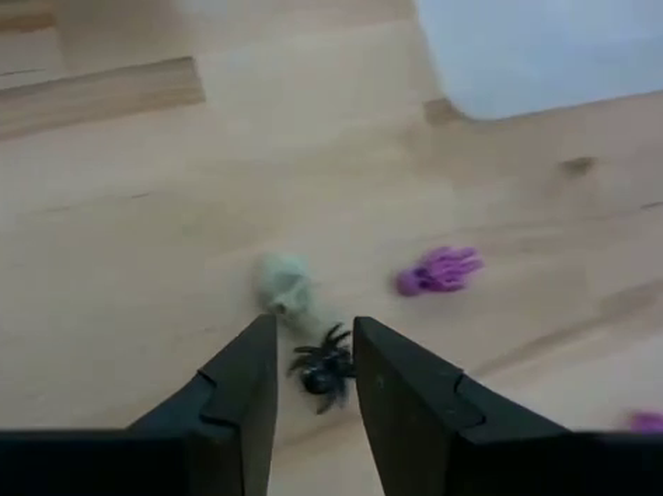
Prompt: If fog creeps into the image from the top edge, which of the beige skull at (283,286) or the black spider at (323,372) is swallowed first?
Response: the beige skull

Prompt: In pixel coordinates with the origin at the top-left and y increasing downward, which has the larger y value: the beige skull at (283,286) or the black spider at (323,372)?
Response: the black spider

